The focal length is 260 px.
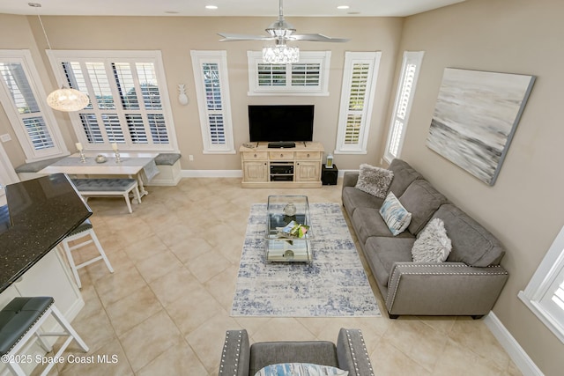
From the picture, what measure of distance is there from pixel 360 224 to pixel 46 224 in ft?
10.4

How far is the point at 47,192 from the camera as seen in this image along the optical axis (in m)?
2.54

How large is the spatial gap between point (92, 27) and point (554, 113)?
610cm

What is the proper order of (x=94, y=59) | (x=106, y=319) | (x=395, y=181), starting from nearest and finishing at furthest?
(x=106, y=319) < (x=395, y=181) < (x=94, y=59)

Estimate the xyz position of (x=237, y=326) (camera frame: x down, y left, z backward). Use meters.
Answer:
(1.35, 0.43, -2.56)

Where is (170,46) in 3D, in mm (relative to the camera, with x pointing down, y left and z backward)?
(-2441, 1918, -4527)

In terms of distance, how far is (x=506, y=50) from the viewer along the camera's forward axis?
2.43 m

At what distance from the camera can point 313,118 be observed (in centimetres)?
495

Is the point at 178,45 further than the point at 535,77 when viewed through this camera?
Yes

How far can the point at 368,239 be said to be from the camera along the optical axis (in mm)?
3107

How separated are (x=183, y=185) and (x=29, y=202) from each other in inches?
116

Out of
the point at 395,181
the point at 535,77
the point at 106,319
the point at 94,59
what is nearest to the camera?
the point at 535,77

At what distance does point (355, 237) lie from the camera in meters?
3.79

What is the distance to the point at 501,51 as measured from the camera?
2473 millimetres

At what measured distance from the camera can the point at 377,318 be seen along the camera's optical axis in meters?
2.64

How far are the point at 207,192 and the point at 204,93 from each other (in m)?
1.84

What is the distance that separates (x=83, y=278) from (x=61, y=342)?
809 mm

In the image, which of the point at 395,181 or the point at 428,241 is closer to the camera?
the point at 428,241

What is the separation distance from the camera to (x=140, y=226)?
4.05m

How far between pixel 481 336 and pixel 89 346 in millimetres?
3611

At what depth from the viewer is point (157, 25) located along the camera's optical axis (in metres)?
4.37

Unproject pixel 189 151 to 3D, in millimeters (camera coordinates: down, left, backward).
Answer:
(-735, 1892, -5355)

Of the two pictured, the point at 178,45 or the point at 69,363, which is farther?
the point at 178,45
